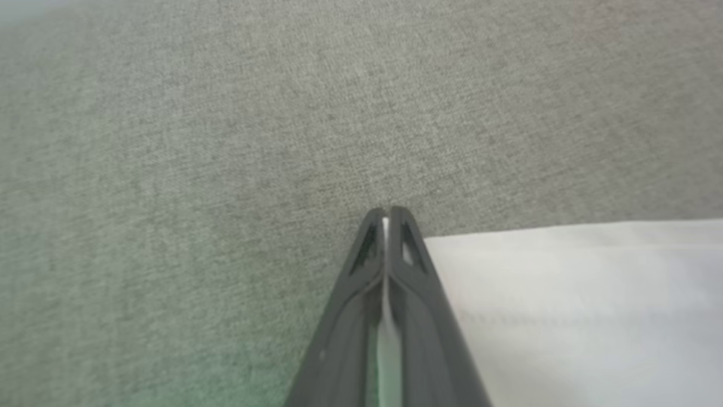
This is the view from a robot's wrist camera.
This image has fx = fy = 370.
camera-nearest of the surface at (92, 381) and the surface at (638, 38): The surface at (92, 381).
foreground pick, the surface at (23, 267) vs the surface at (56, 43): The surface at (23, 267).
the surface at (567, 28) depth estimate: 10.3 cm.
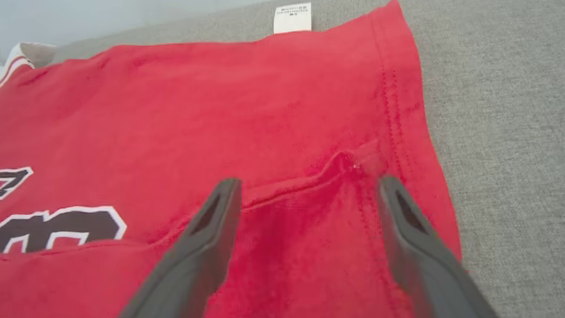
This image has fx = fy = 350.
camera-nearest of the surface at (62, 203) and the surface at (514, 265): The surface at (514, 265).
foreground pick, the surface at (561, 219) vs the surface at (22, 213): The surface at (561, 219).
the surface at (440, 162) depth estimate: 15.0 cm.
